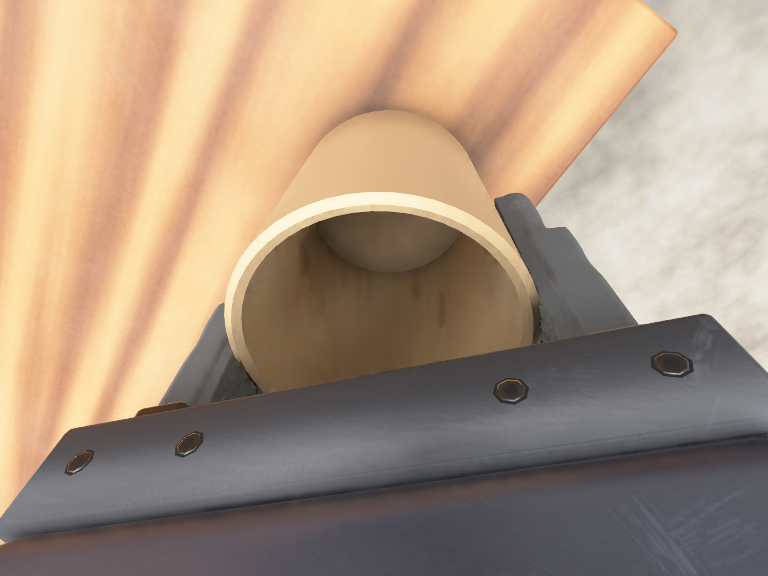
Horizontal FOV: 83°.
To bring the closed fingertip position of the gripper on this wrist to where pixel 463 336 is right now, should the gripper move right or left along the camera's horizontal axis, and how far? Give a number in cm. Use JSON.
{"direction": "right", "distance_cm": 2.3}

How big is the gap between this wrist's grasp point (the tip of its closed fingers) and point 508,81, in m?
0.077

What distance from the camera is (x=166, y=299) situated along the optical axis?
8.75 inches

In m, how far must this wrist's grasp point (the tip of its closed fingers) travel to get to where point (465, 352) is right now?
0.046

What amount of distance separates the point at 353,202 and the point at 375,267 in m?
0.108

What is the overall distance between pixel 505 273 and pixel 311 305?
0.228 feet

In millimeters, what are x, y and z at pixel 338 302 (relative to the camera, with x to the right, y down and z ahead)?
(-17, 6, 166)

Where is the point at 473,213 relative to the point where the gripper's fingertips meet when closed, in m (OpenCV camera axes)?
(0.016, -0.001, -0.066)

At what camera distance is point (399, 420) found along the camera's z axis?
61 millimetres

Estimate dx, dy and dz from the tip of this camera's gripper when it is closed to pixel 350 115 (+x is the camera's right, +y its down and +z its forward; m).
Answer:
(-0.015, -0.053, 0.014)

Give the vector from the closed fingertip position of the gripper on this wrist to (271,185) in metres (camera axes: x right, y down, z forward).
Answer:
(-0.051, -0.030, 0.031)

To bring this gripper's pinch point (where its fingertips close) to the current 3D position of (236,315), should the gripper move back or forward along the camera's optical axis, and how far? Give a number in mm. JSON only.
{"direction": "back", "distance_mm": 53}

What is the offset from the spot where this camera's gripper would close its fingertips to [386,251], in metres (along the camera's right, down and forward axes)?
(-0.001, -0.002, 0.032)

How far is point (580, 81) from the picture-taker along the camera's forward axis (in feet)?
0.526

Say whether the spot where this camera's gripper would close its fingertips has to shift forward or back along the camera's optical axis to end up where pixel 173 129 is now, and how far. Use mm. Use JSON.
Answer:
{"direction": "forward", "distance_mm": 19}

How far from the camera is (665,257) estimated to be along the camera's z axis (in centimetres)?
104.3

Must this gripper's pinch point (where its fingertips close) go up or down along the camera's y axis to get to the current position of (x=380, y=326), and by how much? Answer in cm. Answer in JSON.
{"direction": "down", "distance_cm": 2.9}

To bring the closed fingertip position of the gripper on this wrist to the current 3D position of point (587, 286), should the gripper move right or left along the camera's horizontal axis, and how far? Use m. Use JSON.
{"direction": "right", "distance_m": 0.041}

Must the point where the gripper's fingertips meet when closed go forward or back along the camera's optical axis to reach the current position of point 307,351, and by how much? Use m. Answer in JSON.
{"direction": "back", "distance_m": 0.019}

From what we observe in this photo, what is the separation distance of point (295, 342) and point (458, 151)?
0.262 feet
